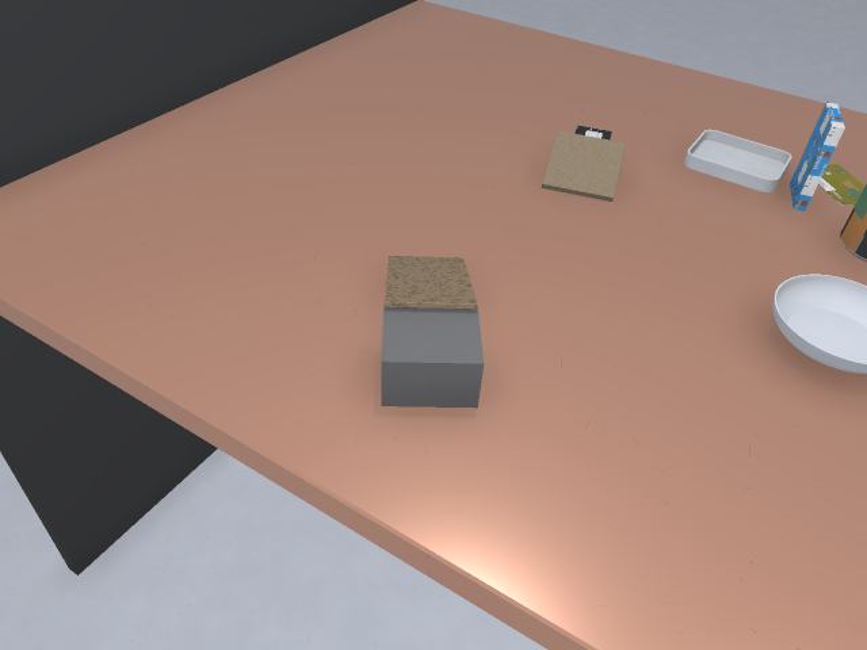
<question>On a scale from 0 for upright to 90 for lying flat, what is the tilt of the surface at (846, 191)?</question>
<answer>90 deg</answer>
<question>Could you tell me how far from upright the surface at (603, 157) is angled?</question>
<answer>69 deg</answer>
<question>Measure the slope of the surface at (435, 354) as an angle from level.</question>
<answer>0 deg</answer>
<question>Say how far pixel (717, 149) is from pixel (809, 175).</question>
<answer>13.8 cm</answer>
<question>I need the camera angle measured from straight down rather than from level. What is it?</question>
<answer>48 deg</answer>
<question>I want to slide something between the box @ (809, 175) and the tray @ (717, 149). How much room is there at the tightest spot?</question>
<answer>1.1 cm</answer>
